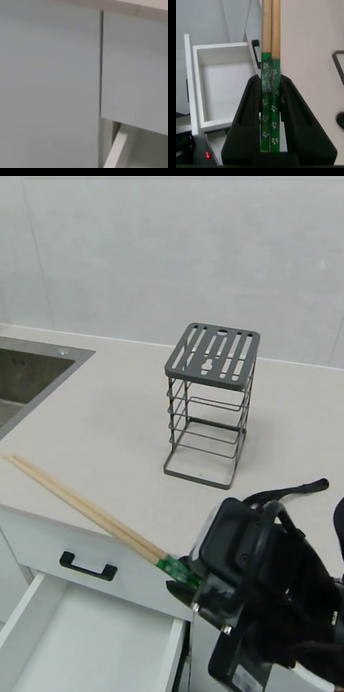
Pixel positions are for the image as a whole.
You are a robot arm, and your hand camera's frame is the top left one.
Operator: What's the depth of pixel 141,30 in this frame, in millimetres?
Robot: Looks like 485 millimetres.
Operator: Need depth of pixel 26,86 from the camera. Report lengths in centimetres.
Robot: Pixel 26,86 sits about 63.6 centimetres away.
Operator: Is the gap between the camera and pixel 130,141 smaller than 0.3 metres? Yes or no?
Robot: No.
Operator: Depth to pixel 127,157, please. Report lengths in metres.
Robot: Around 0.708 metres.
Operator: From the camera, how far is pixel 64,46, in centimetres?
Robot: Around 54.9 centimetres.
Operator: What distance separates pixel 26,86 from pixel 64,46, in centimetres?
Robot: Around 12.7 centimetres.
